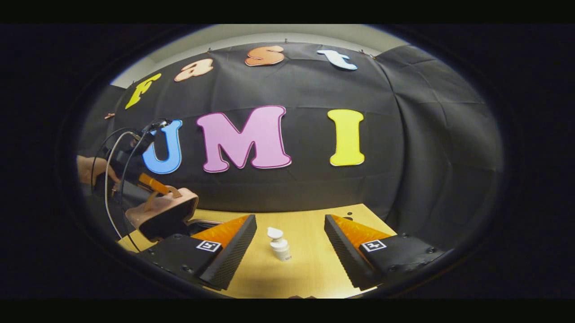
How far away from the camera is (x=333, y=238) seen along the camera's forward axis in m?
0.108

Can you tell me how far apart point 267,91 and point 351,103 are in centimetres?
38.0

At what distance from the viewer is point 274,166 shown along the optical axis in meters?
0.558

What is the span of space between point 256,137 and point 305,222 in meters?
0.453

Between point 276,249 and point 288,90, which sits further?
point 288,90

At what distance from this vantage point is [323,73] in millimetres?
520

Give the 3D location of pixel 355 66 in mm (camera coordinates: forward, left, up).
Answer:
(527, -363, 609)

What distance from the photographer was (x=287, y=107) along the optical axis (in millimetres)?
526

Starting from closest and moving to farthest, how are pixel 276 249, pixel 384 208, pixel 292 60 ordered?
pixel 276 249
pixel 292 60
pixel 384 208

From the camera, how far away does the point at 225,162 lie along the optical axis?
0.535 metres

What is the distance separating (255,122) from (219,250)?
0.523 meters

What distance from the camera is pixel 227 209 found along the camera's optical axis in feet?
2.059

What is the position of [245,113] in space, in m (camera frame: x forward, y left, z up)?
(0.514, 0.166, 0.231)

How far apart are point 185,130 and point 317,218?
29.16 inches

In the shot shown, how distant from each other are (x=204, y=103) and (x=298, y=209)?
69.7cm

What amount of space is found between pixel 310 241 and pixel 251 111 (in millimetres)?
601

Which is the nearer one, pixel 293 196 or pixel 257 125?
pixel 257 125

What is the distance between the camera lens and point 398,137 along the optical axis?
599mm

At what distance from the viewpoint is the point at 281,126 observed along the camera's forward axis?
53.4 centimetres

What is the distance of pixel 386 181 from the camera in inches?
25.12

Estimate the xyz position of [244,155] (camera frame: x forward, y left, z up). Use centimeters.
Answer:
(53.7, 16.9, 4.3)

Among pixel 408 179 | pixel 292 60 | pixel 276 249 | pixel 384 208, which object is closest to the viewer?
pixel 276 249

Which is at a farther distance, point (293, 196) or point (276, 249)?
point (293, 196)
